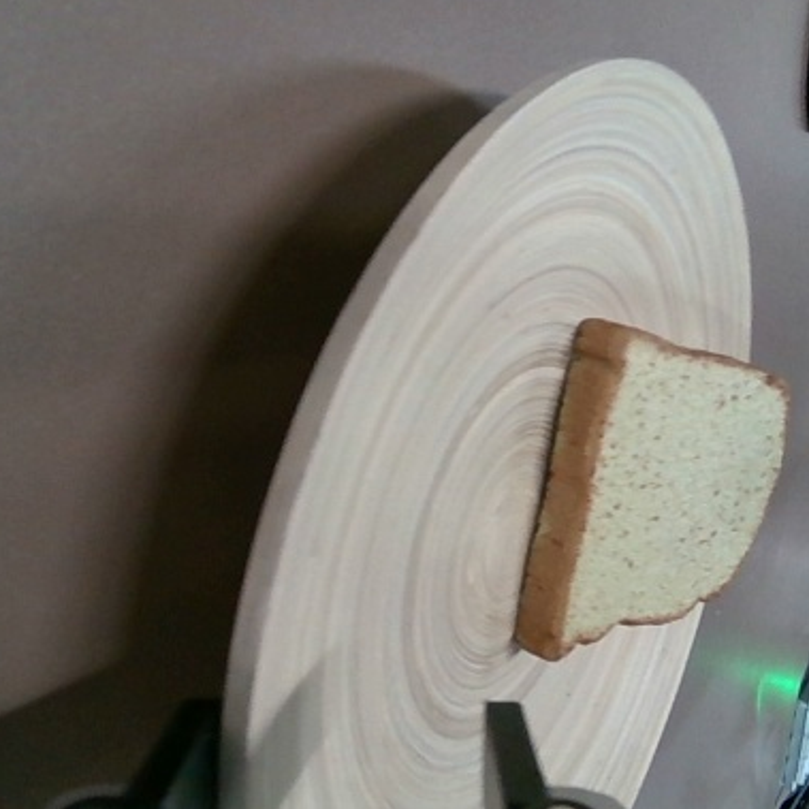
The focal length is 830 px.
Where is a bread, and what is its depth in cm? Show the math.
Position in the image: (667, 451)
Edges: (631, 622), (688, 348)
Span in the image = √((688 - 631)² + (622 - 348)²) = 280 px
Real span ≈ 10.4 cm
Distance = focal length · real span / span in the image = 830 · 10.4 / 280 = 30.8 cm
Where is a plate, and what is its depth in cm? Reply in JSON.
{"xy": [585, 201], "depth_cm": 23.2}
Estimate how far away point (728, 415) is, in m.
0.318
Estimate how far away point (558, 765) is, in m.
0.320
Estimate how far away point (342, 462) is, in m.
0.157
